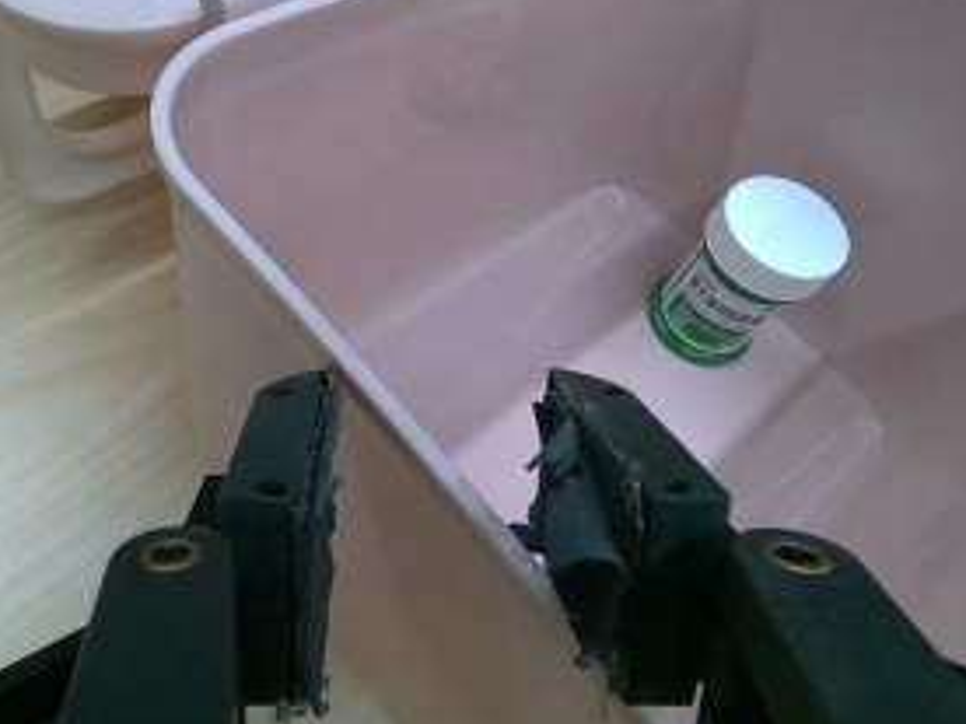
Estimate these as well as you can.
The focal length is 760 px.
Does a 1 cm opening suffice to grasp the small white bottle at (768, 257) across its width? nope
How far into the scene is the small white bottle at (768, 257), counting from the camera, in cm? About 22 cm.
